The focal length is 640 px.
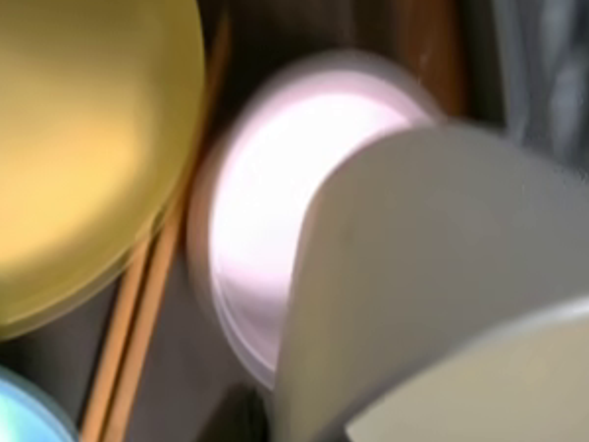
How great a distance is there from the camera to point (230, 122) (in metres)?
0.267

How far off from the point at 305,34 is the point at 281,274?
4.25 inches

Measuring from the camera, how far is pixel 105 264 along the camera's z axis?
22.1 cm

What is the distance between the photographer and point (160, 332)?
25.3 cm

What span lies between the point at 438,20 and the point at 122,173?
0.624 ft

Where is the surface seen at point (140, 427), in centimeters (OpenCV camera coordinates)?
(-6.0, 8.0, 24.9)

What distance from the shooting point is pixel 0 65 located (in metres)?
0.213

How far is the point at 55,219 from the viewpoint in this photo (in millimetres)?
224

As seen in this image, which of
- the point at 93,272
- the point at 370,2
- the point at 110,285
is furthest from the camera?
the point at 370,2

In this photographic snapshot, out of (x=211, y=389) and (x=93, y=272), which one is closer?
(x=93, y=272)

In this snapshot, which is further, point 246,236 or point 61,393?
point 246,236

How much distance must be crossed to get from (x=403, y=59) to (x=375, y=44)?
1.9 cm

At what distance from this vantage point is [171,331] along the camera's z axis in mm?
256

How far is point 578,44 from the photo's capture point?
0.290 meters

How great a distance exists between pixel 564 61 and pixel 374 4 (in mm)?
92

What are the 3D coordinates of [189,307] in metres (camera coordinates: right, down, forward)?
(-0.043, 0.035, 0.260)

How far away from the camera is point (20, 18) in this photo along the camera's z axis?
216mm

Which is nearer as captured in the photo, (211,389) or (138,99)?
(138,99)

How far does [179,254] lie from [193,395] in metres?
0.058

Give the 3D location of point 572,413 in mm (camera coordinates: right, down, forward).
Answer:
(48, 33, 115)

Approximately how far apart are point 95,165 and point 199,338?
0.271 ft

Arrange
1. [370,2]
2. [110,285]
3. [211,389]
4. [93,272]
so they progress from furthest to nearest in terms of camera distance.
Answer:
[370,2], [211,389], [110,285], [93,272]

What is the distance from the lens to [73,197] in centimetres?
22.7
